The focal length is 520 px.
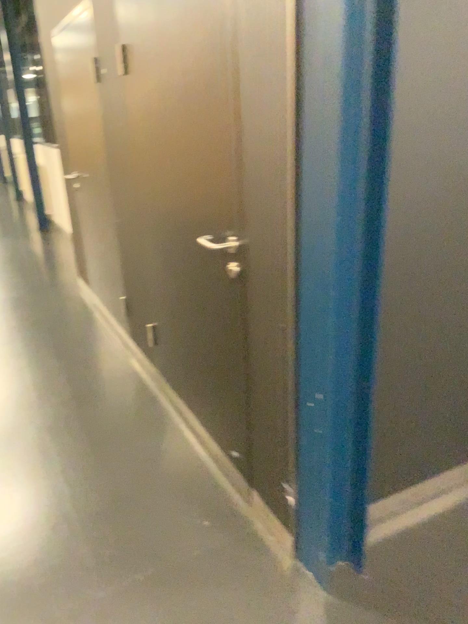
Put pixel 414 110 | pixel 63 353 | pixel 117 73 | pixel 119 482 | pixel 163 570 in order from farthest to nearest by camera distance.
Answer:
pixel 63 353 > pixel 117 73 > pixel 119 482 > pixel 163 570 > pixel 414 110

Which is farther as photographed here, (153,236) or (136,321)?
(136,321)

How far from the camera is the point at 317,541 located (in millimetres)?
1593

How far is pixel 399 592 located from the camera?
1.61m

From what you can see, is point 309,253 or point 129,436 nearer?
point 309,253

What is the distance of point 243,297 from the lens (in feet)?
5.56

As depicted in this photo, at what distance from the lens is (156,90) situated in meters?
2.06

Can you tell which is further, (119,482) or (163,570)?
(119,482)

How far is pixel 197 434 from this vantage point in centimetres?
241

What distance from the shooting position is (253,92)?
55.0 inches

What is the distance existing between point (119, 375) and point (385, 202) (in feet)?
6.72

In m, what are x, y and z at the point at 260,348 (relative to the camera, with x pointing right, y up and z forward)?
(0.09, -0.14, 1.65)

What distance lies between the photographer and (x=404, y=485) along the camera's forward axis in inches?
75.5

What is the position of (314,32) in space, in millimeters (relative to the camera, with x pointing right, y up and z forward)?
(175, 587, 1119)

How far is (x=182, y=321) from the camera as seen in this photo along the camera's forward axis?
230cm

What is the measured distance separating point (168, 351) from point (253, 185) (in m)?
1.28

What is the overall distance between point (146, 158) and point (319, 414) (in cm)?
145

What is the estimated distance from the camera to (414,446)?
73.3 inches

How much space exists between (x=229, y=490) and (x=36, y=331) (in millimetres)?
2231

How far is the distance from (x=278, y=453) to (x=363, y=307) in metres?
0.58

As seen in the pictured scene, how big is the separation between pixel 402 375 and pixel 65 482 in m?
1.41

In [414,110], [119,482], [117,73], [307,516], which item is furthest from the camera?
[117,73]

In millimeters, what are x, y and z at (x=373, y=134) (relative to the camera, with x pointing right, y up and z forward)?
(341, 417, 1271)
